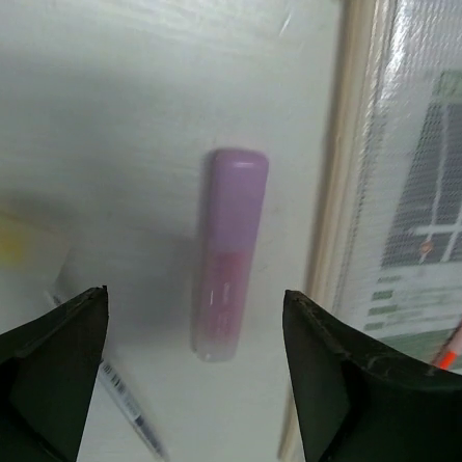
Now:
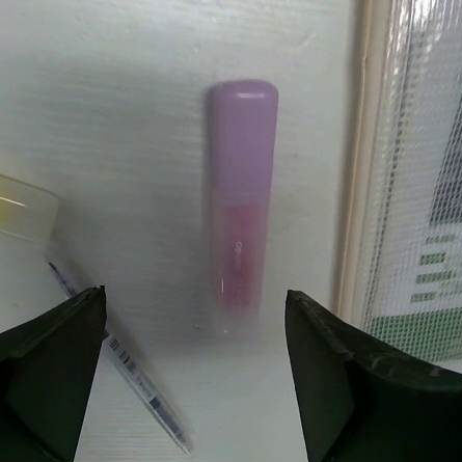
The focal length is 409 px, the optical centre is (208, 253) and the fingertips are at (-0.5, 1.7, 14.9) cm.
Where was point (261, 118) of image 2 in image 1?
[253, 185]
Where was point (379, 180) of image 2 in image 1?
[345, 233]
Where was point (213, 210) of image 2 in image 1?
[207, 256]
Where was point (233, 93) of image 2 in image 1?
[230, 163]
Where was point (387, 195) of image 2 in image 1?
[350, 245]
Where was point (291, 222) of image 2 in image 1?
[270, 265]
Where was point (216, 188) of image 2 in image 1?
[210, 238]
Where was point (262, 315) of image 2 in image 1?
[241, 341]
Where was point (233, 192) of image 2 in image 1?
[225, 242]
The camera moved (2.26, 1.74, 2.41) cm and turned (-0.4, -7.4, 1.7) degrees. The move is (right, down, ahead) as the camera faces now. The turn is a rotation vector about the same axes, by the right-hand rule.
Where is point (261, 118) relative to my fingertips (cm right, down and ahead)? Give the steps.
Match in image 1: (253, 185)
Lens distortion: small
Without the rotation = (253, 185) rotated by (0.4, 7.4, -1.7) degrees = (305, 178)
Disparity in y = 178 - 118 = 60 px
Pixels from centre = 178 - 253 = -75 px
Depth = (focal length · move down - pixels from centre · move ahead) / disparity = (409 · 1.74 - (-75) · 2.41) / 60 = (711.66 - (-180.75)) / 60 = 892.41 / 60 = 14.9 cm
Right of the camera = (x - centre x) · depth / focal length = (261 - 208) · 14.9 / 409 = 1.9 cm
Down from the camera = (y - centre y) · depth / focal length = (118 - 253) · 14.9 / 409 = -4.9 cm
Offset = (right, down, depth) - fingertips = (1.9, -4.9, 14.9) - (-0.5, 1.7, 14.9) = (2.4, -6.6, 0.0) cm
Between the fingers? no
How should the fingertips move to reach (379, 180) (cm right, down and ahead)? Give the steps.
Match in image 1: (345, 233)
Lens distortion: small
Without the rotation = (345, 233) rotated by (0.4, 7.4, -1.7) degrees = (406, 224)
Disparity in y = 224 - 180 = 44 px
Pixels from centre = 224 - 253 = -29 px
Depth = (focal length · move down - pixels from centre · move ahead) / disparity = (409 · 1.74 - (-29) · 2.41) / 44 = (711.66 - (-69.89)) / 44 = 781.55 / 44 = 17.8 cm
Right of the camera = (x - centre x) · depth / focal length = (379 - 208) · 17.8 / 409 = 7.4 cm
Down from the camera = (y - centre y) · depth / focal length = (180 - 253) · 17.8 / 409 = -3.2 cm
Offset = (right, down, depth) - fingertips = (7.4, -3.2, 17.8) - (-0.5, 1.7, 14.9) = (7.9, -4.9, 2.9) cm
Between the fingers? no
